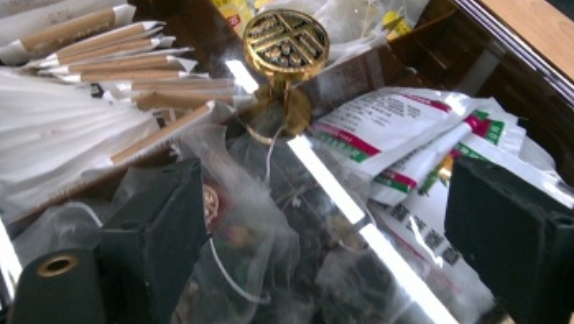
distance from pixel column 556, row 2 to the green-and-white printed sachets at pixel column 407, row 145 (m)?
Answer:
Looks like 1.687 meters.
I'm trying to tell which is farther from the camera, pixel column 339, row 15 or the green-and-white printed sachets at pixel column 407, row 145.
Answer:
Looks like pixel column 339, row 15.
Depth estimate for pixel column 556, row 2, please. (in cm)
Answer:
136.0 centimeters, roughly.
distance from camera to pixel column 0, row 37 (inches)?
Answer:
I'd estimate 6.7 inches.
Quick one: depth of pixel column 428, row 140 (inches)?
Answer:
I'd estimate 6.4 inches.
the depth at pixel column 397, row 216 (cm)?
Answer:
The camera is 16.0 centimeters from pixel column 397, row 216.
